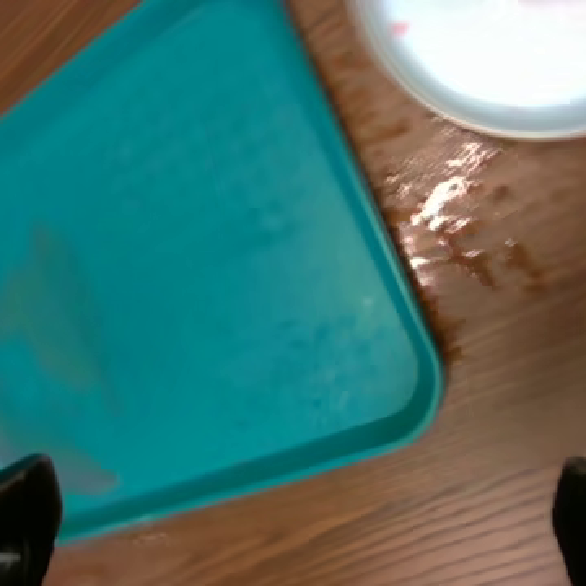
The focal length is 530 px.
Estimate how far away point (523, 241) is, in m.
0.277
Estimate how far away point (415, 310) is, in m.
0.291
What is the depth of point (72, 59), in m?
0.339
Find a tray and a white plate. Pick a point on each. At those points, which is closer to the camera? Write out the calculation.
Tray: pixel (148, 293), depth: about 36.4 cm
White plate: pixel (539, 70), depth: about 25.6 cm
Depths: 25.6 < 36.4
Answer: white plate
